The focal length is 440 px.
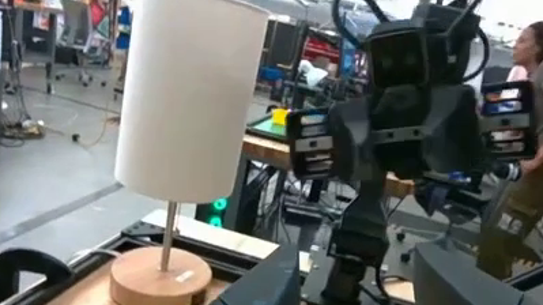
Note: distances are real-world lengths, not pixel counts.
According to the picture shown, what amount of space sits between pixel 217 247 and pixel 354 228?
0.882ft

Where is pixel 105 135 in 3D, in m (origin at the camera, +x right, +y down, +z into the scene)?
(-1.593, -0.154, 4.496)

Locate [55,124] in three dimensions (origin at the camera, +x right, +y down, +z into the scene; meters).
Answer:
(-2.048, -0.254, 4.475)

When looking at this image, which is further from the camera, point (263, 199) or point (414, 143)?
point (263, 199)

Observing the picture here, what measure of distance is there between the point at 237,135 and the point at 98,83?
5886 millimetres

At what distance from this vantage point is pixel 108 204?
2.971 meters

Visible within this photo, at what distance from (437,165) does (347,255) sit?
398mm

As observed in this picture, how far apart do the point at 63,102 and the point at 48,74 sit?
2.303ft

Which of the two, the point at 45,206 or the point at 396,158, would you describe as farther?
the point at 45,206

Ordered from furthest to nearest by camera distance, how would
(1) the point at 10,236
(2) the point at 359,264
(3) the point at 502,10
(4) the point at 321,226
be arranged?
(3) the point at 502,10 → (4) the point at 321,226 → (1) the point at 10,236 → (2) the point at 359,264

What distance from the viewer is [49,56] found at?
5838 millimetres

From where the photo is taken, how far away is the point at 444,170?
289 mm

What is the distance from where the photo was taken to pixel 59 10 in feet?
18.616

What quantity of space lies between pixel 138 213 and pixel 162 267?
239.7 cm

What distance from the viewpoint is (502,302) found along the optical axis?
0.068 metres

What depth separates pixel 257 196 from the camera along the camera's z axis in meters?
2.506

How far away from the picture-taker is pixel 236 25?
1.698 feet

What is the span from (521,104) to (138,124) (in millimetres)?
415

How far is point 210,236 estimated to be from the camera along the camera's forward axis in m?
0.834

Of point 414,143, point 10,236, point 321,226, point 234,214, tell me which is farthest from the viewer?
point 321,226

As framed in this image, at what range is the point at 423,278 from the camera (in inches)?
3.58

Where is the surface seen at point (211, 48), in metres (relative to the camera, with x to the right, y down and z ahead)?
(-0.065, -0.116, 0.515)

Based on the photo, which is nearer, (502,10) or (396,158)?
(396,158)
